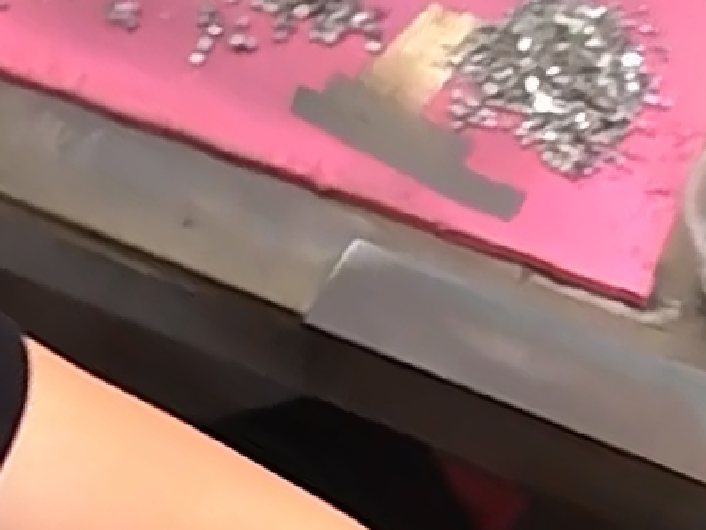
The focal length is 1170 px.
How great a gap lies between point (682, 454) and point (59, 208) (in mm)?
292

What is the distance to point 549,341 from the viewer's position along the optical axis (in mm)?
484

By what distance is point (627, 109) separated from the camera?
0.547 m

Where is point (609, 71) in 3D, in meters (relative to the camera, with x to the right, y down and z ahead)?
(0.123, -0.093, 0.556)

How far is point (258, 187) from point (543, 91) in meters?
0.142

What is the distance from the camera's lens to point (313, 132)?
0.547 meters

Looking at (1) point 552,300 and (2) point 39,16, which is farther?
(2) point 39,16

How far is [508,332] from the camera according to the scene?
487 mm

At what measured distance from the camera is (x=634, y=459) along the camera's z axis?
45.2 centimetres

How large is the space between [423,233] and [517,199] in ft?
0.146

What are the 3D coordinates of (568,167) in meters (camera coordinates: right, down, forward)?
(0.098, -0.045, 0.530)

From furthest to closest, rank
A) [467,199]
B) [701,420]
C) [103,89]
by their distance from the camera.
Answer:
[103,89] → [467,199] → [701,420]

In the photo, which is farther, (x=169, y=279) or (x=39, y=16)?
(x=39, y=16)

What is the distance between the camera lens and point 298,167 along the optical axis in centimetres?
54.3

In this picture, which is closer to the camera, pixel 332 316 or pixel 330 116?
pixel 332 316

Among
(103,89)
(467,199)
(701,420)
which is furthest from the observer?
(103,89)

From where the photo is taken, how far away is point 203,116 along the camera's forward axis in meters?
0.559

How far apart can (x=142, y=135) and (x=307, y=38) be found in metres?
0.094

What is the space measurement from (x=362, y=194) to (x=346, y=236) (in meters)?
0.025

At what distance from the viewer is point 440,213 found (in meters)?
0.521

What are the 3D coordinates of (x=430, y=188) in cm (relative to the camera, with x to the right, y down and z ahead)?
(3.5, -3.4, 52.6)

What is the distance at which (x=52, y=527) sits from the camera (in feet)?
0.924

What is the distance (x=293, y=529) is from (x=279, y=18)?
1.068 ft
